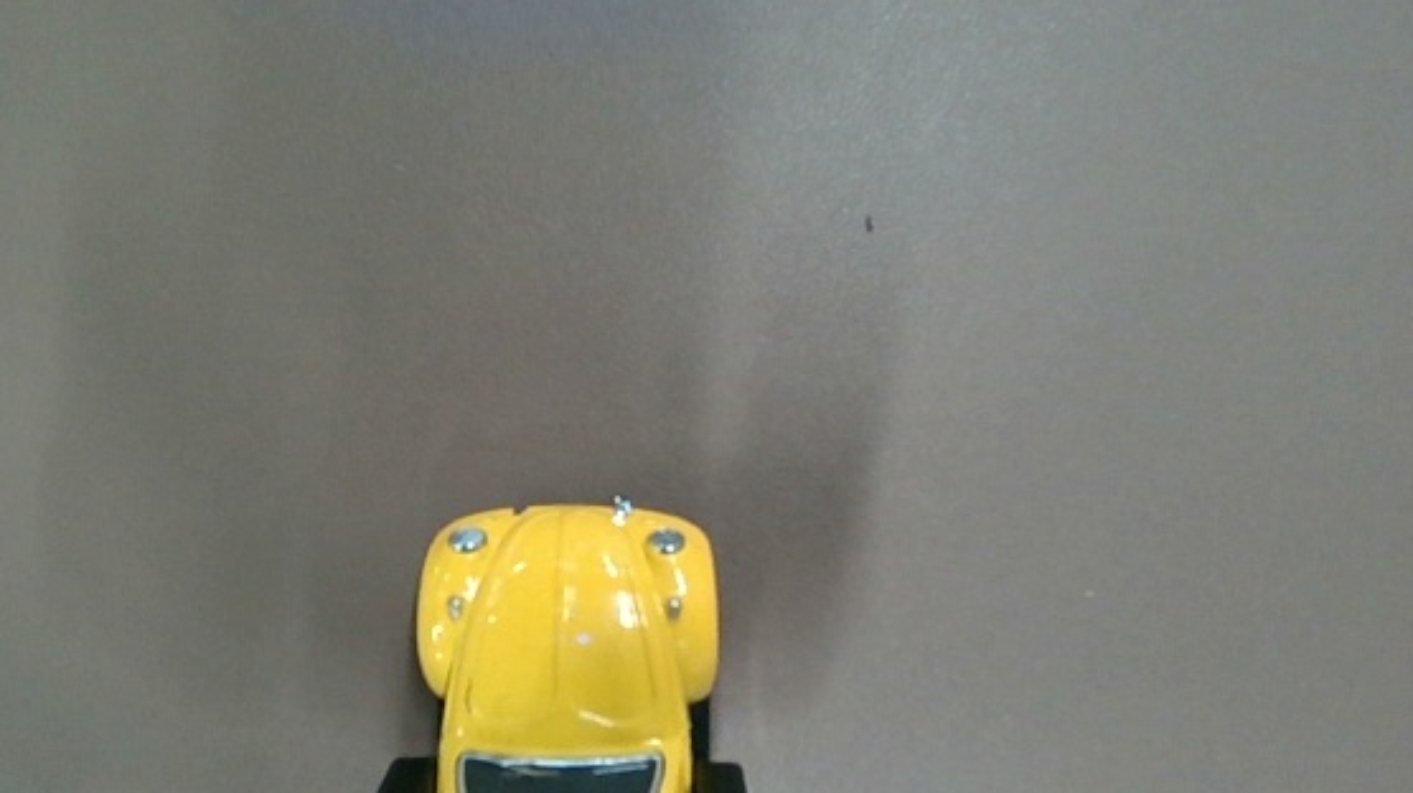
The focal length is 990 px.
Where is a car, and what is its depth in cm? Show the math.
Pixel: (565, 618)
Endpoints: (438, 782), (692, 782)
Apparent size = 692 − 438 = 254 px
Real size ≈ 3.6 cm
Depth = focal length × real size / apparent size = 990 × 3.6 / 254 = 14.0 cm
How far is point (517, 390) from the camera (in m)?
0.164
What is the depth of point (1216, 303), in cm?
16.4
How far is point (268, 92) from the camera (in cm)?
16.1
